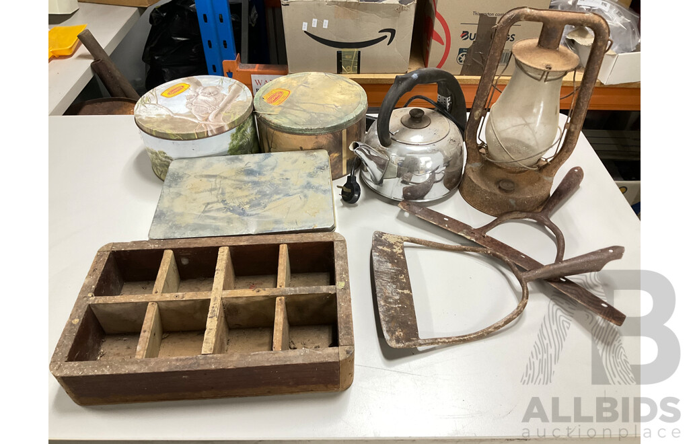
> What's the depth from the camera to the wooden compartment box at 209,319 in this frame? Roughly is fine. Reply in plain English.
699 millimetres.
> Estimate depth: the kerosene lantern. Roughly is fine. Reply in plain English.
The camera is 813 millimetres from the kerosene lantern.
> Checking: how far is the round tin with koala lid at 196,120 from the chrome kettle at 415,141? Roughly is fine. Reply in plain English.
Somewhere around 368 millimetres.
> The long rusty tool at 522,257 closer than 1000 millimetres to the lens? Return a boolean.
true
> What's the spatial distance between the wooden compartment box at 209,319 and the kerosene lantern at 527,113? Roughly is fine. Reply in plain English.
approx 551 millimetres
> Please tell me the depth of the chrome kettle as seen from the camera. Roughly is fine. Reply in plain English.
Depth: 877 millimetres.
